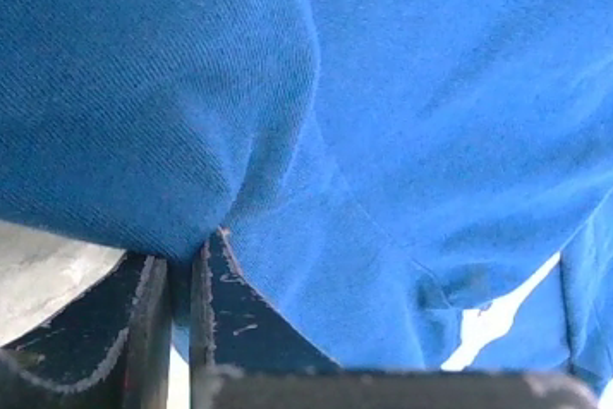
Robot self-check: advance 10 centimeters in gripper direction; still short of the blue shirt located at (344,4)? no
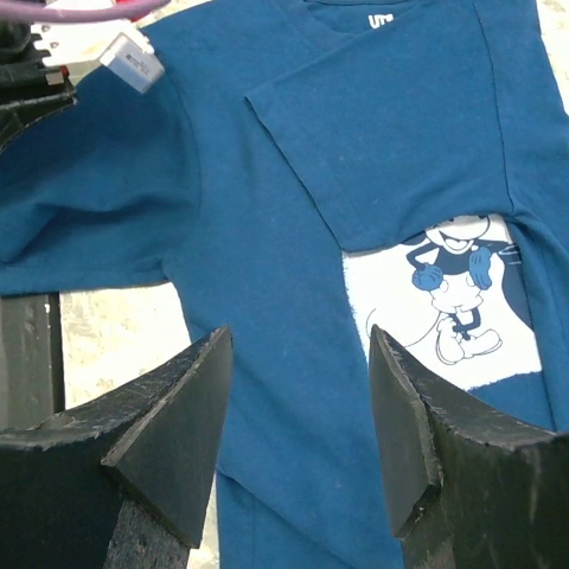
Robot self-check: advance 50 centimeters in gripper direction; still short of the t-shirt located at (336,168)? no
